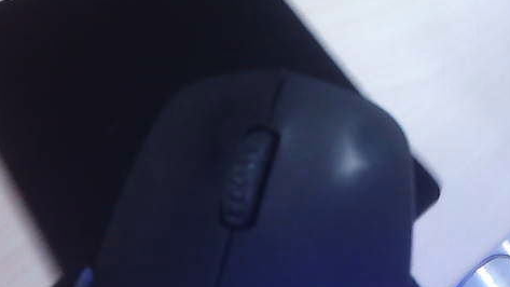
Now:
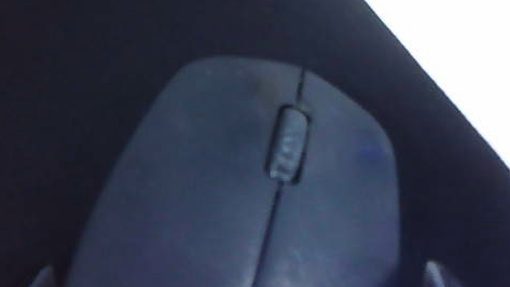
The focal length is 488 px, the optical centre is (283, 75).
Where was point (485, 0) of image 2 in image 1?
[351, 22]
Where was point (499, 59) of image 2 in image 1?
[355, 49]
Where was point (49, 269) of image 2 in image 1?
on the gripper
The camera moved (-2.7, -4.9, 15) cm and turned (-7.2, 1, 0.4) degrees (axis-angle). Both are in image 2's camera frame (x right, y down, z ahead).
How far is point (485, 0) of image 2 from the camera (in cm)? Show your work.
Same point in image 1: (351, 22)
Lens distortion: small
Corrected for the turn = (351, 22) rotated by (7.2, -1, -0.4) degrees = (343, -42)
Disparity in x = 343 − 485 = -142 px
Pixels from centre = 343 − 283 = 60 px
Depth = (focal length × move right − pixels from centre × move ahead) ÷ disparity = (488 × (-2.7) − 60 × 15) ÷ (-142) = (-1317.6 − 900) ÷ (-142) = -2217.6 ÷ (-142) = 15.6 cm
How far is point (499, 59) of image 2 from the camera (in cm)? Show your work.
Same point in image 1: (355, 49)
Lens distortion: small
Corrected for the turn = (355, 49) rotated by (7.2, -1, -0.4) degrees = (347, -14)
Disparity in x = 347 − 499 = -152 px
Pixels from centre = 347 − 283 = 64 px
Depth = (focal length × move right − pixels from centre × move ahead) ÷ disparity = (488 × (-2.7) − 64 × 15) ÷ (-152) = (-1317.6 − 960) ÷ (-152) = -2277.6 ÷ (-152) = 15.0 cm
